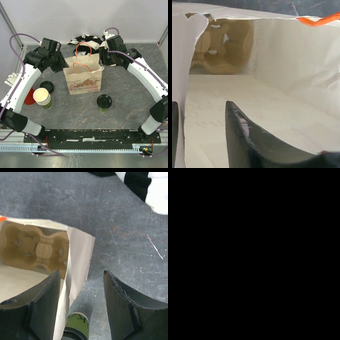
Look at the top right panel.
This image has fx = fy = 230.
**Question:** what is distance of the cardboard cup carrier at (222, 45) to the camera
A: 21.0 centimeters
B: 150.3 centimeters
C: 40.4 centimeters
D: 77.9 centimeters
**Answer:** C

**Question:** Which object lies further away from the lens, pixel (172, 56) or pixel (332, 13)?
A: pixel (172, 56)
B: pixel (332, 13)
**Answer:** B

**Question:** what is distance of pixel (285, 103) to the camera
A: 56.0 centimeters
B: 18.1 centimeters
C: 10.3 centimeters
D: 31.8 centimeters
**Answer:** D

